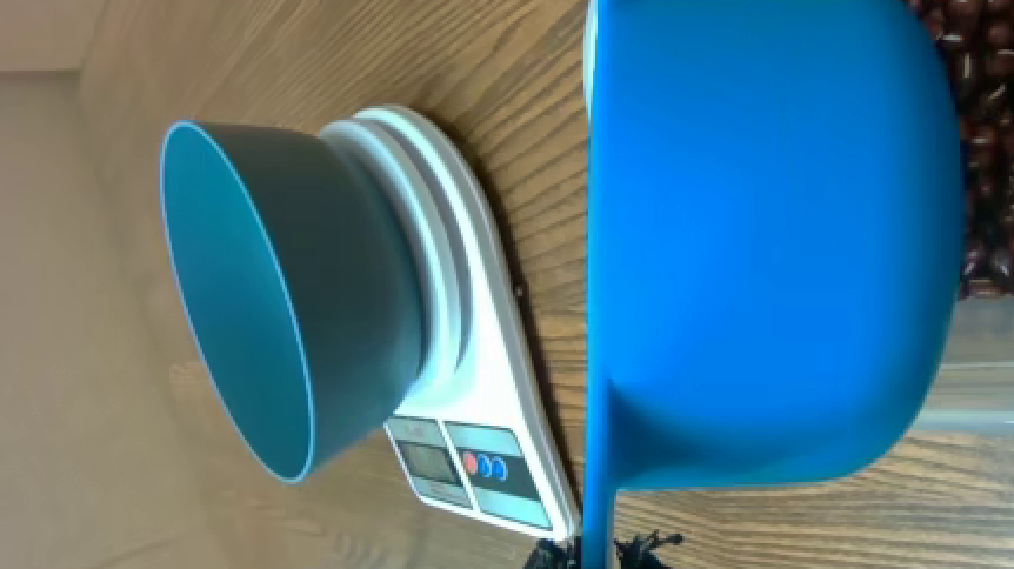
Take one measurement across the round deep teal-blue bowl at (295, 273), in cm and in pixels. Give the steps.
True span ≈ 14.0 cm
Edges: (245, 124), (351, 443)
Span in pixels = √((351 − 245)² + (443 − 124)²) = 336 px
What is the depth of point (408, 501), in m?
0.516
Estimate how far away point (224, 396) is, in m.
0.399
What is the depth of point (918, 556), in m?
0.235
